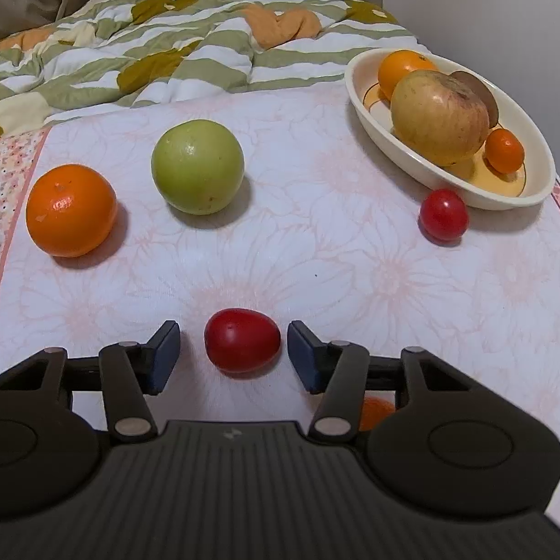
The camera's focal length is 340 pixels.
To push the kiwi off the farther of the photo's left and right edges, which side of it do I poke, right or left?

Right.

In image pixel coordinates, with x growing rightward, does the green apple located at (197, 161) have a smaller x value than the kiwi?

Yes.

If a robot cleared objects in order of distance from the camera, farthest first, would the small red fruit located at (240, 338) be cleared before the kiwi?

No.

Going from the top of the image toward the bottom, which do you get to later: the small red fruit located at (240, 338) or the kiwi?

The small red fruit.

